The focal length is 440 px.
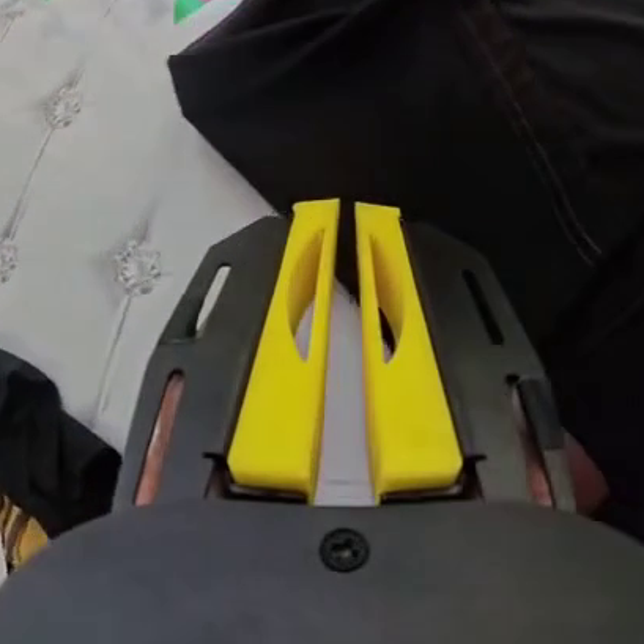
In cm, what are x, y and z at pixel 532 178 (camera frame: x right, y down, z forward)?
(10.7, -6.9, 19.8)

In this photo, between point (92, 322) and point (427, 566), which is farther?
point (92, 322)

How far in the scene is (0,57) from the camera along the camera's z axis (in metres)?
0.252

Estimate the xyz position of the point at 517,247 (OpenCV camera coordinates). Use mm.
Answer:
(96, -33, 201)

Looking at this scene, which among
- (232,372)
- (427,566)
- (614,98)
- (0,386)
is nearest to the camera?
(427,566)

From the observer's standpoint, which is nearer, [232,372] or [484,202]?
[232,372]

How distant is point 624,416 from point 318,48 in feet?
0.835

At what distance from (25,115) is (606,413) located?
1.314 feet

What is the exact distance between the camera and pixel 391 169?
0.208 m

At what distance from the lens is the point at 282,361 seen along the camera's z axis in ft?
0.270

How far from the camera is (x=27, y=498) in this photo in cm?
21.7

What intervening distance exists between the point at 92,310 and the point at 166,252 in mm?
58

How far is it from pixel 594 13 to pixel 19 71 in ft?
1.309

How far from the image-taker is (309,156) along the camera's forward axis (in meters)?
0.214

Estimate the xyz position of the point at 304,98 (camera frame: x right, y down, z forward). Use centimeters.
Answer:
(-1.1, -11.6, 21.2)

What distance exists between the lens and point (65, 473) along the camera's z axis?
0.222 m

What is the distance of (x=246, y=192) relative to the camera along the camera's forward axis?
0.222 m

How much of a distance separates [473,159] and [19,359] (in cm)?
27.9

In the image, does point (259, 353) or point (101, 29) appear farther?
point (101, 29)

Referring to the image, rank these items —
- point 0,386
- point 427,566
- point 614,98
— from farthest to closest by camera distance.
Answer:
1. point 0,386
2. point 614,98
3. point 427,566

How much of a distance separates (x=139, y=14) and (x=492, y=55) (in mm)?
231

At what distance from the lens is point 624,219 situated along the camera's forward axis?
0.190 m

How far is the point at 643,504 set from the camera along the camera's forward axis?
0.649 ft
